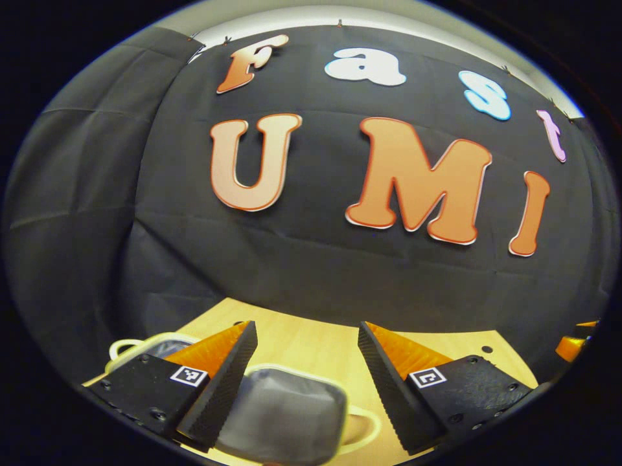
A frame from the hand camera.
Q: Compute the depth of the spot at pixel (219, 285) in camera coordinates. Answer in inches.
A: 27.7 inches
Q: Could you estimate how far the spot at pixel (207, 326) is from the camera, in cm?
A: 54.6 centimetres
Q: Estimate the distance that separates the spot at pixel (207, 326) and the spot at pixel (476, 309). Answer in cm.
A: 91.8 centimetres
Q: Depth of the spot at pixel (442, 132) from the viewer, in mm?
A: 421 millimetres
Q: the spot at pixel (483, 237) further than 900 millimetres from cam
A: no
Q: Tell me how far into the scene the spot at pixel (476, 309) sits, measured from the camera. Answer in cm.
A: 50.3 centimetres
